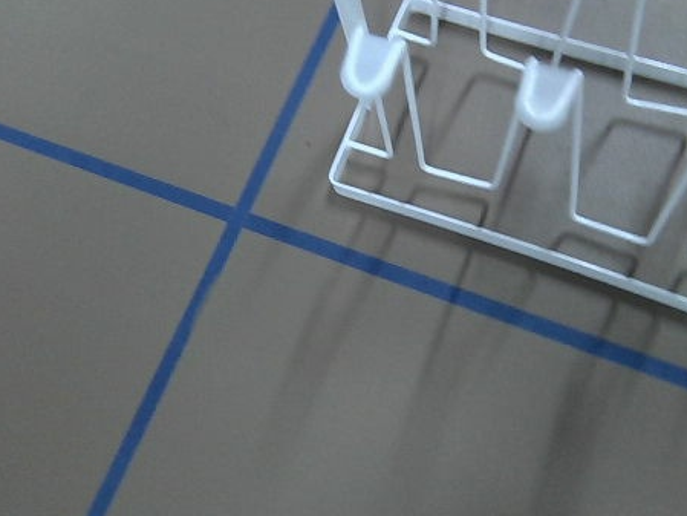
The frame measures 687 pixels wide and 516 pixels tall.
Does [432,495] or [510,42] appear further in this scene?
[510,42]

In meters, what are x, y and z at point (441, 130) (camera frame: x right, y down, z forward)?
(0.058, -0.075, 0.416)

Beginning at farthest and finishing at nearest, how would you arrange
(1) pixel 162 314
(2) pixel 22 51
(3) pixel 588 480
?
(2) pixel 22 51
(1) pixel 162 314
(3) pixel 588 480

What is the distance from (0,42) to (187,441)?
0.302 meters

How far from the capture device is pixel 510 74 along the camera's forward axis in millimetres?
418

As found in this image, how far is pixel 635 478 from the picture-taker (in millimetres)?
344

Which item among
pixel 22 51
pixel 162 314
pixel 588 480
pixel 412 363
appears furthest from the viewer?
pixel 22 51

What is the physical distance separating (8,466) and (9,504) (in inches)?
0.80

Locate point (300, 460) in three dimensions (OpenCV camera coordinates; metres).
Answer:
(-0.022, 0.107, 0.377)

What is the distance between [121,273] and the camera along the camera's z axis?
1.402ft

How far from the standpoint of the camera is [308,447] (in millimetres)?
378

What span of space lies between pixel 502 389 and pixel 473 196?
11.0cm

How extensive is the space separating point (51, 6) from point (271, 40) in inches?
6.26

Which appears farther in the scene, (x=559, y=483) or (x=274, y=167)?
(x=274, y=167)

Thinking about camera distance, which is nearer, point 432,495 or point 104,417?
point 432,495

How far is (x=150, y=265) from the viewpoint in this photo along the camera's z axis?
425 millimetres

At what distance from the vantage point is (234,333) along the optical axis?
0.404m

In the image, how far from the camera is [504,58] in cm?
41.8

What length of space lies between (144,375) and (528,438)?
213mm

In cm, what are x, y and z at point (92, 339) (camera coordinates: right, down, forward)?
(-14.3, 4.6, 41.8)

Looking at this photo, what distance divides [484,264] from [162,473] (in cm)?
20.7

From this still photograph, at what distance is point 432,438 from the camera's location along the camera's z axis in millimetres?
368

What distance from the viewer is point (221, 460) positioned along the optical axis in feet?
1.262
